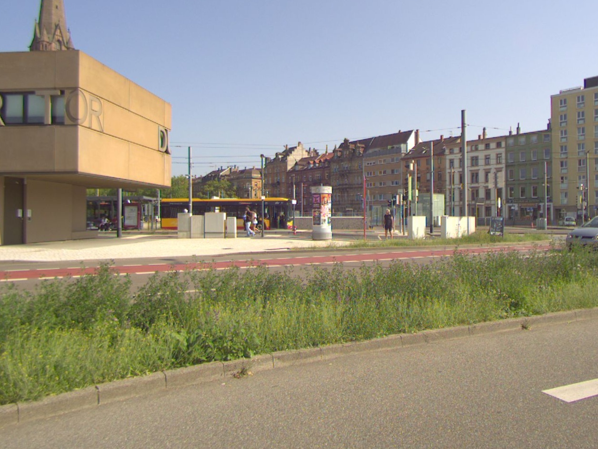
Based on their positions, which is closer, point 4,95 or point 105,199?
point 4,95

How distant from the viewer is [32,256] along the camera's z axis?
15.5 m

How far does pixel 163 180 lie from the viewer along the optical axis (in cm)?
2707

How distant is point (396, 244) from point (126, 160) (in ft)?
43.9

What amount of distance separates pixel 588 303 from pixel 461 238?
1498 cm

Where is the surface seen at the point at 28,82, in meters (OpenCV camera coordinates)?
(-10.69, -5.41, 18.88)

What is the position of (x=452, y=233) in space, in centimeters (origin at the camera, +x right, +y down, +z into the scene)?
(736, 42, 2218)

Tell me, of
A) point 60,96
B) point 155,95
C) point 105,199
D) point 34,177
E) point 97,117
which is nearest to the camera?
point 60,96

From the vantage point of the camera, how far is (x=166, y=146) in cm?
2756

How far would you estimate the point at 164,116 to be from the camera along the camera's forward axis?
27172 mm

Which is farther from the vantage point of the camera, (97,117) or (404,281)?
(97,117)

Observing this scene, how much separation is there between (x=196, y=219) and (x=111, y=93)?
27.5 ft

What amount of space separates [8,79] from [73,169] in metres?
4.39

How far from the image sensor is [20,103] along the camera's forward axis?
19.3 meters

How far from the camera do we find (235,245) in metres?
21.3

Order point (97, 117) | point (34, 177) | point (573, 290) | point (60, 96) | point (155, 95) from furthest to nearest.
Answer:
point (155, 95) → point (34, 177) → point (97, 117) → point (60, 96) → point (573, 290)

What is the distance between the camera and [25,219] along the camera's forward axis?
838 inches

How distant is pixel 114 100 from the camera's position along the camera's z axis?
854 inches

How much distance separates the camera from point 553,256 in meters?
8.85

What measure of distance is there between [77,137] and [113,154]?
2.68 meters

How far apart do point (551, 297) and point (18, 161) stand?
19.5m

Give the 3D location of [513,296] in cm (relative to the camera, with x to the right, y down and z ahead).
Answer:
(317, 103, 686)

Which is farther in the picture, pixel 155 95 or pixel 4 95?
pixel 155 95
